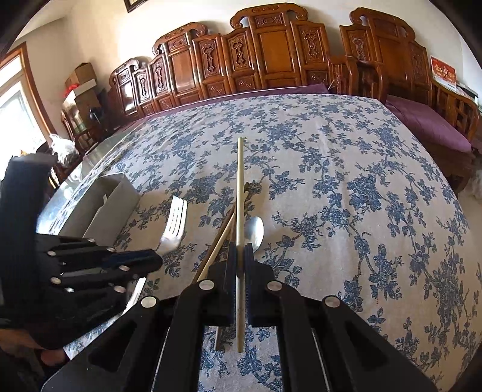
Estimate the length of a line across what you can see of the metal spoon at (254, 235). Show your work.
True span ~ 3.7 cm
Endpoints: (254, 216), (254, 252)
Apparent span = 252 - 216 = 36 px
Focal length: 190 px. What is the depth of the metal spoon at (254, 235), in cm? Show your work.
Depth = focal length * true span / apparent span = 190 * 3.7 / 36 = 19.5 cm
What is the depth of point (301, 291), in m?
0.145
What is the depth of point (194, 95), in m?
1.209
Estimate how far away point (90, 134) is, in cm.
132.7
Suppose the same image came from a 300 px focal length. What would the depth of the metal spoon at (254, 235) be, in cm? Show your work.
Depth = focal length * true span / apparent span = 300 * 3.7 / 36 = 30.8 cm
